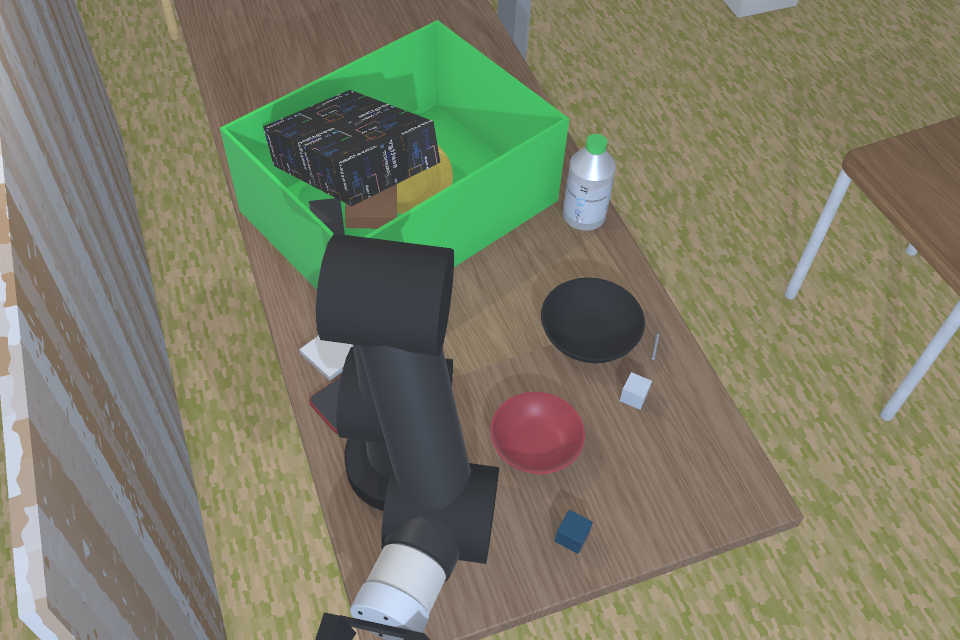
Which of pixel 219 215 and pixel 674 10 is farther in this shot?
pixel 674 10

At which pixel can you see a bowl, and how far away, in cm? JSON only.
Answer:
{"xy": [592, 320], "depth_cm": 137.9}

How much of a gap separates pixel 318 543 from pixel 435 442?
41.69 inches

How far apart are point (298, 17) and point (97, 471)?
3.507 ft

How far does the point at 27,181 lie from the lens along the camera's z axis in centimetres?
105.9

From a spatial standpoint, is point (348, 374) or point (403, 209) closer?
point (348, 374)

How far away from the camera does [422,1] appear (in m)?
1.83

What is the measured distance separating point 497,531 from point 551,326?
12.42 inches

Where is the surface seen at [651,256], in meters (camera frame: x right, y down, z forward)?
(0.439, -0.162, 2.449)

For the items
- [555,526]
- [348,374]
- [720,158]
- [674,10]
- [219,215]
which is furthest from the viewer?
[674,10]

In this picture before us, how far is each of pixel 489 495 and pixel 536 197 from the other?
1.925 feet

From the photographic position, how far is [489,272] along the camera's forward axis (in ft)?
4.70

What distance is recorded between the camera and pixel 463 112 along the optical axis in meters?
1.59

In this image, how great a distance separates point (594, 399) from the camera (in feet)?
4.28

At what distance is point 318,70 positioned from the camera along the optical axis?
170.0 cm

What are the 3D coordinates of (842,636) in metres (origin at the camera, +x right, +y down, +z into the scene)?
(0.709, 0.619, 1.872)

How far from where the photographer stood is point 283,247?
55.76 inches

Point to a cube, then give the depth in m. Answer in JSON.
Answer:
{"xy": [573, 531], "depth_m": 1.150}

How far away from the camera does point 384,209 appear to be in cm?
136.5
